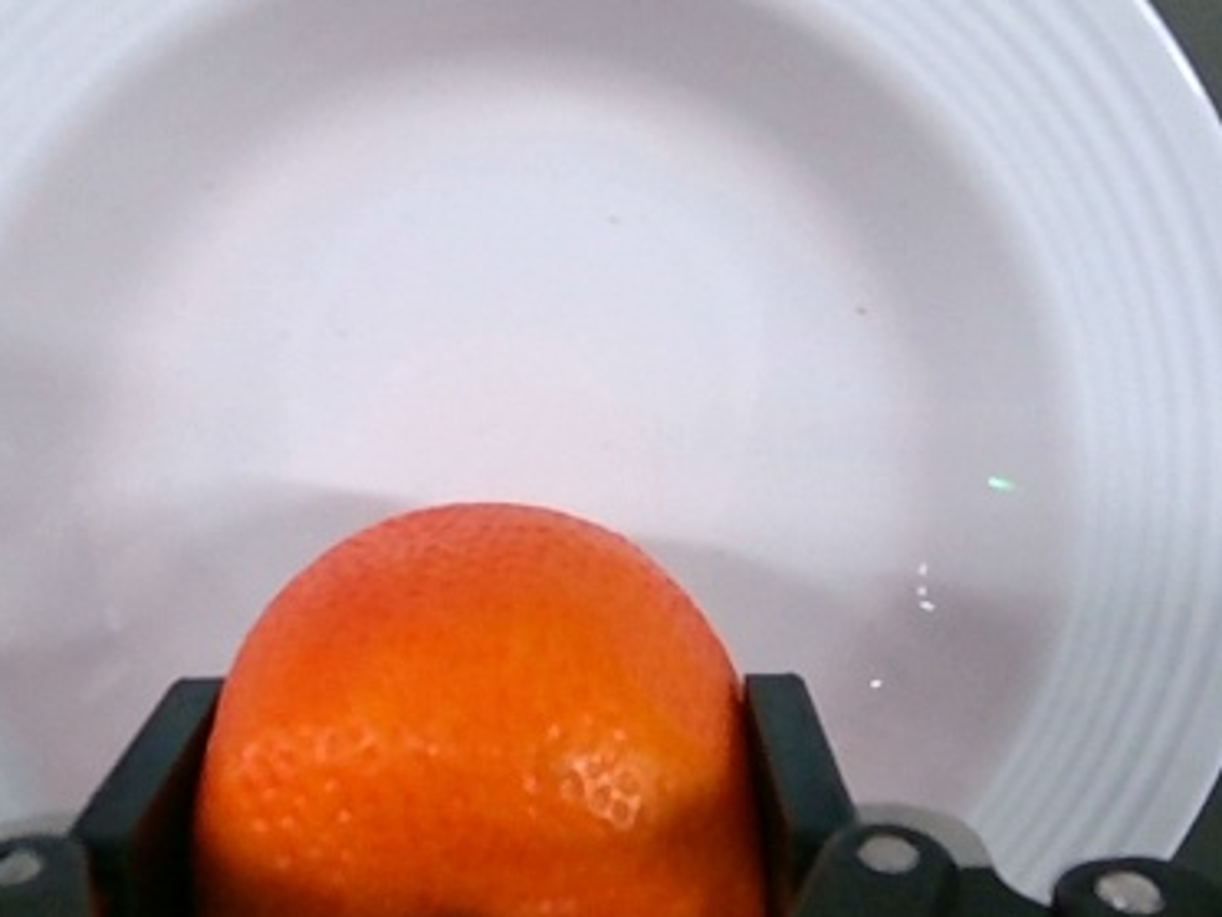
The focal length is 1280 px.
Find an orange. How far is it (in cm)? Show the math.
Position in the image: (477, 833)
Edge pixels: (202, 792), (750, 792)
Apparent span = 750 - 202 = 548 px
Actual span ≈ 5.6 cm
Distance = focal length · actual span / apparent span = 1280 · 5.6 / 548 = 13.1 cm
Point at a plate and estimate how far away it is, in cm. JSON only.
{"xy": [556, 93], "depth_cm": 18.7}
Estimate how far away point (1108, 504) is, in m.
0.184
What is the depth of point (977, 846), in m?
0.188
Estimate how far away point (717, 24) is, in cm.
17.7
